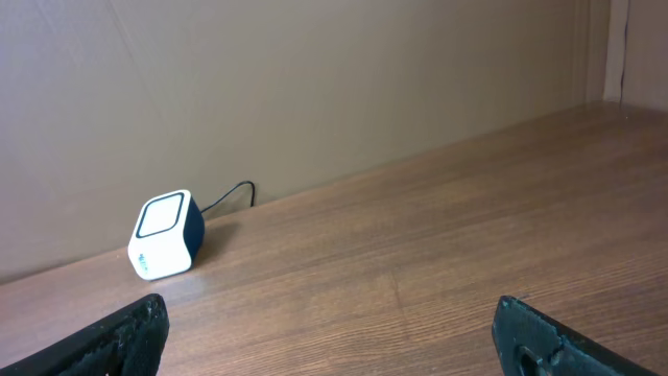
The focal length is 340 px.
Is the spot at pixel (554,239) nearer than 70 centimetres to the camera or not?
Yes.
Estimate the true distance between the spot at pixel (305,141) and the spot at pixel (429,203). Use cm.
25.1 centimetres or so.
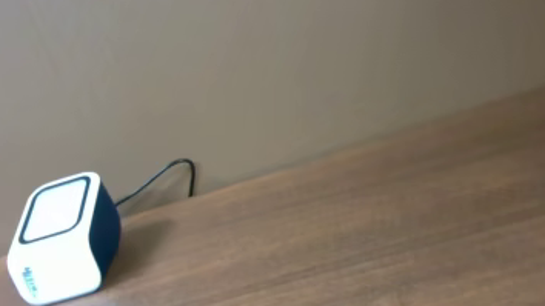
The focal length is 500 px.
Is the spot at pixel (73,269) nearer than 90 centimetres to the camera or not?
Yes.
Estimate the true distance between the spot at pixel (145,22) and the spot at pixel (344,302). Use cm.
38.3 centimetres or so.
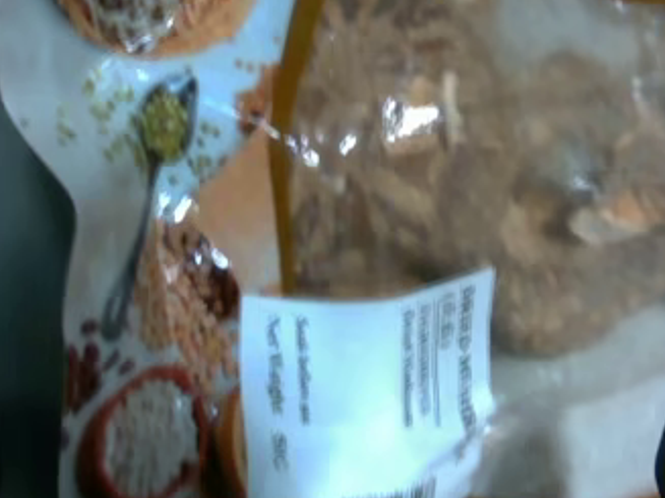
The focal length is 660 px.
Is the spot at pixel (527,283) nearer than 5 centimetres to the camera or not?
No.
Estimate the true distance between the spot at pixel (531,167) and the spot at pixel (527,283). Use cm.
2.0 centimetres or so.
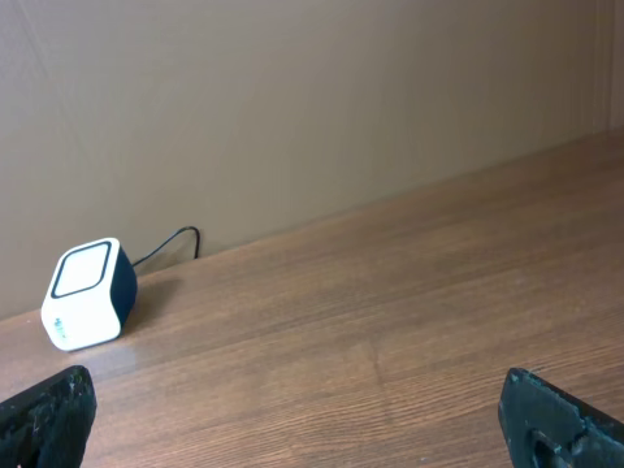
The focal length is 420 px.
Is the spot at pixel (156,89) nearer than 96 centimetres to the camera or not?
Yes.
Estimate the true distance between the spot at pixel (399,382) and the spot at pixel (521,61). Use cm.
48.7 centimetres or so.
